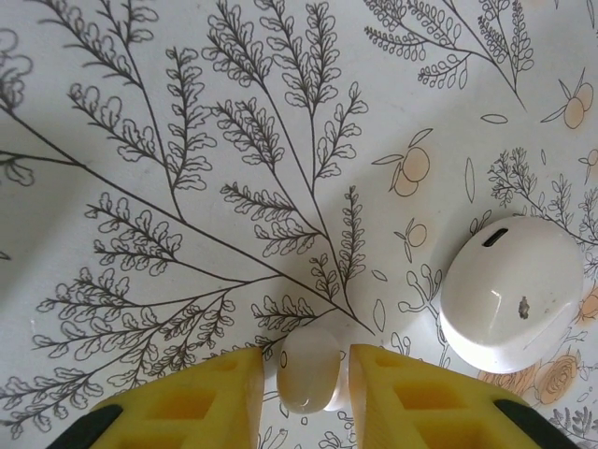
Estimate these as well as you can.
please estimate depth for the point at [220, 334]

Looks like 8.6 cm.

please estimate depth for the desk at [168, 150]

Looks like 7.0 cm.

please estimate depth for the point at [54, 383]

Looks like 7.3 cm.

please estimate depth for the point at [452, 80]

Looks like 9.4 cm.

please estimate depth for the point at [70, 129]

Looks like 6.3 cm.

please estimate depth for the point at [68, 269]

Looks like 6.9 cm.

